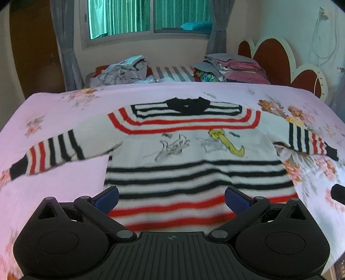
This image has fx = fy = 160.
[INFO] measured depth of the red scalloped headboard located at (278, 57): 1.112 m
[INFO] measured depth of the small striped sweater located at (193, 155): 0.359 m
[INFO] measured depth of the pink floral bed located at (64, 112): 0.508 m
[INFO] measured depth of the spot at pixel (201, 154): 0.360 m
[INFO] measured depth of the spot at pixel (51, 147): 0.353 m
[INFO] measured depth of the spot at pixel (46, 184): 0.278 m
